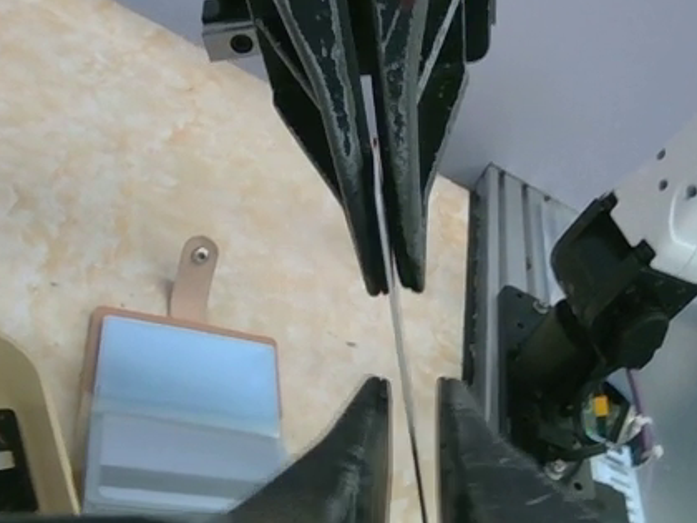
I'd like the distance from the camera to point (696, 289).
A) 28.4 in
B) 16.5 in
B) 16.5 in
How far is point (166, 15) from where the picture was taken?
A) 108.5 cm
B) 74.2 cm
B) 74.2 cm
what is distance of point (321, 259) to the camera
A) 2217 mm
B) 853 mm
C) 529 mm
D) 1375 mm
C) 529 mm
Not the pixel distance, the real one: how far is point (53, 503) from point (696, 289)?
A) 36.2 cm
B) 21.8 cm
A) 36.2 cm
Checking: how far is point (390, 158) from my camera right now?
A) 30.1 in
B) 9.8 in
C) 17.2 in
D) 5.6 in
D) 5.6 in
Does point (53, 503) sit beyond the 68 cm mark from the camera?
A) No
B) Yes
A) No
